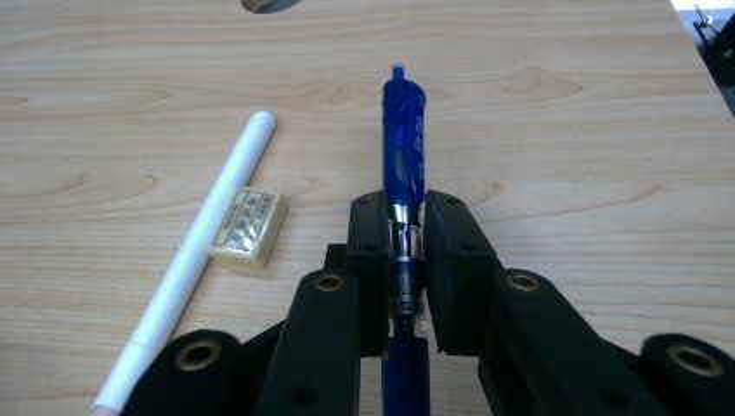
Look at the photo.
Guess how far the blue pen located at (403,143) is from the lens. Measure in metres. 0.111 metres.
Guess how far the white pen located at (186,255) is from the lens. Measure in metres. 0.153 metres.
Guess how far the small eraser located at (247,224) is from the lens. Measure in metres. 0.156 metres.
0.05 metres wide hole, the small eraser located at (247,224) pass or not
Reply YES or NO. YES.
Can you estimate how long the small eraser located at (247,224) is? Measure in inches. 1.3 inches.
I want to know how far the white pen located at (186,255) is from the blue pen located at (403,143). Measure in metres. 0.102 metres.
